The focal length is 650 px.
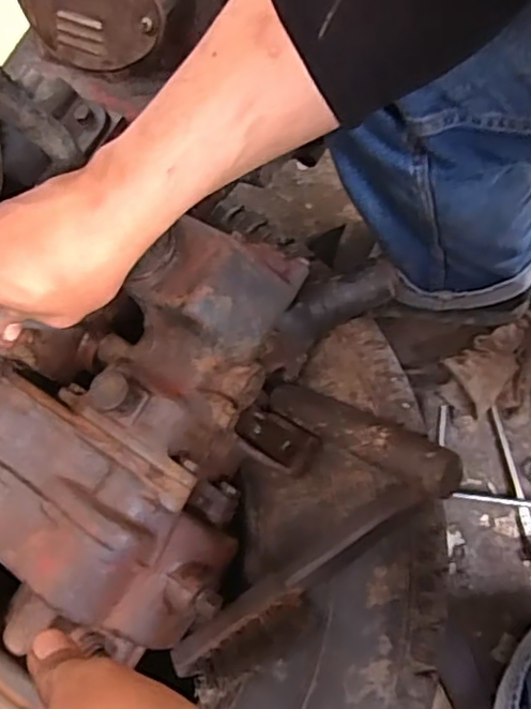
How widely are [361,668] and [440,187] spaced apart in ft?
1.19

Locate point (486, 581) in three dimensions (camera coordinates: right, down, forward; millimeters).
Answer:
(217, 229, 691)

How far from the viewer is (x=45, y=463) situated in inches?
18.13

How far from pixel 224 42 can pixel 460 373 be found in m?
0.51

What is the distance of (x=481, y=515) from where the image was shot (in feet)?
2.35

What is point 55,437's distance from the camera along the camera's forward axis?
0.47 m

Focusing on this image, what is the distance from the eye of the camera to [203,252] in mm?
465

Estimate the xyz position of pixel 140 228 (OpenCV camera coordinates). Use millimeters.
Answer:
(-68, -67, 334)

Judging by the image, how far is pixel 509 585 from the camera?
689 mm

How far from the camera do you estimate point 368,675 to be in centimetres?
49.3

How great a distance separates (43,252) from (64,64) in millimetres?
278

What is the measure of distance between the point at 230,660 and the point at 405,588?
0.473 ft

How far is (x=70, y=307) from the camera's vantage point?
35.5 cm

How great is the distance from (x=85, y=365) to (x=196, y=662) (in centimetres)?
25.6

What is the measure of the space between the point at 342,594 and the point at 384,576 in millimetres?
37

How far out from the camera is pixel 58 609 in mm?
438

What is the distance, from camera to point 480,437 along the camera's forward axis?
2.446 feet

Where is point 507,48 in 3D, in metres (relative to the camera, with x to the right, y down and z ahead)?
(0.126, -0.164, 0.361)
